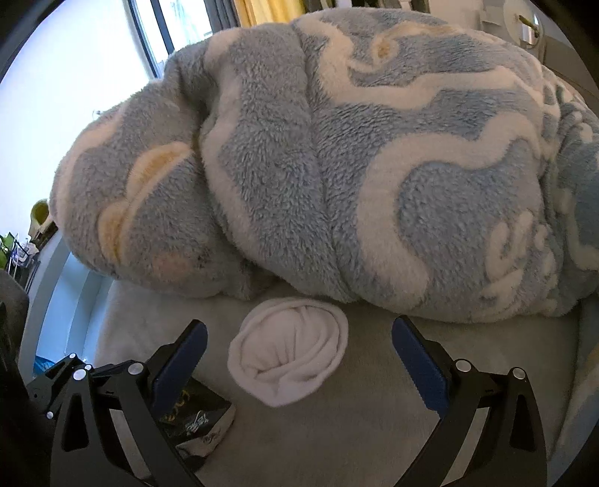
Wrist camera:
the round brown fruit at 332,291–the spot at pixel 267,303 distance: no round brown fruit visible
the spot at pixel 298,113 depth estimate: 10 cm
